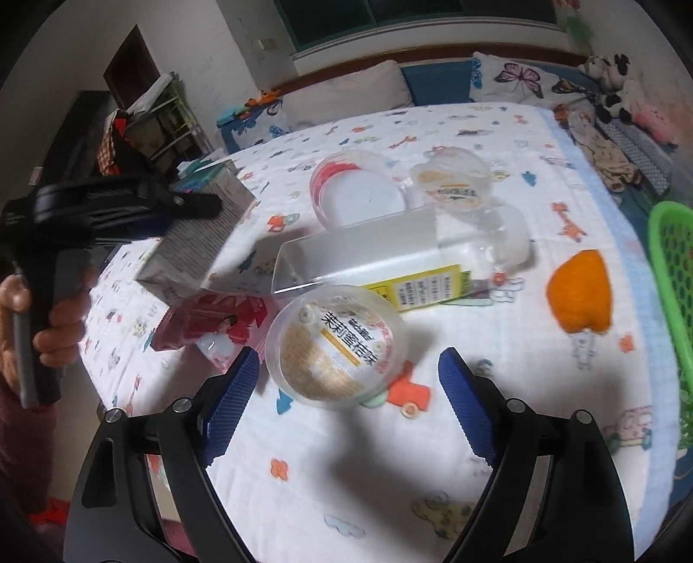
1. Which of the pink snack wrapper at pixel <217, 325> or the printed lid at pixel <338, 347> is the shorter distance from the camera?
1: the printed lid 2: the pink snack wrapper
1: the printed lid
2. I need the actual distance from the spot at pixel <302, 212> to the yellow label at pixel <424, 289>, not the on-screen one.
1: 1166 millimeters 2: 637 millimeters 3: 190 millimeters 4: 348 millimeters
3: 190 millimeters
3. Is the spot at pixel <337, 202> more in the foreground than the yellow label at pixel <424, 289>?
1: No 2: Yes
1: No
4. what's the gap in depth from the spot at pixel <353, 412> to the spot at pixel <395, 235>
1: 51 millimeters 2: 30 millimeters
1: 51 millimeters
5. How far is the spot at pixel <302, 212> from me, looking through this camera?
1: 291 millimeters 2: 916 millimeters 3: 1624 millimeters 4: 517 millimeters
1: 291 millimeters
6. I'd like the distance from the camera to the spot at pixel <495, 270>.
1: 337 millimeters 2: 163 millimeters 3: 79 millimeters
2: 163 millimeters
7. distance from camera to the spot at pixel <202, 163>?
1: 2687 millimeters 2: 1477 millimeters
2: 1477 millimeters
